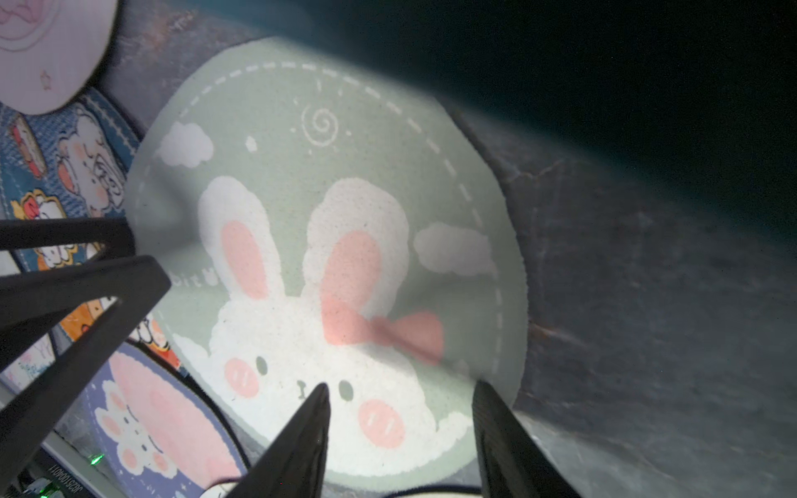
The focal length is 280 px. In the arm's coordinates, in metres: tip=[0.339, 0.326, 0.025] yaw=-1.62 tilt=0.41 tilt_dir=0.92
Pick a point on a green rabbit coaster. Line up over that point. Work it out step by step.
Green rabbit coaster: pixel (323, 194)
Going straight down, the gripper lands at: (408, 383)
Gap right in the picture ≈ -0.032 m
Gap up in the picture ≈ 0.064 m
Picture right, in the arm's axes = (cos(yaw), sin(yaw)) = (cos(-1.62), sin(-1.62)) = (-0.049, -0.999)
Picture up, in the arm's axes = (-sin(yaw), cos(yaw)) = (0.999, -0.049)
Move = gap right × picture right + gap up × picture up = -0.032 × (-0.049, -0.999) + 0.064 × (0.999, -0.049) = (0.066, 0.029) m
New position = tip + move = (0.339, 0.326) + (0.066, 0.029) = (0.405, 0.355) m
Distance to move = √(0.066² + 0.029²) = 0.072 m
Already lined up (within 0.02 m)? 0.072 ≥ 0.02, so no
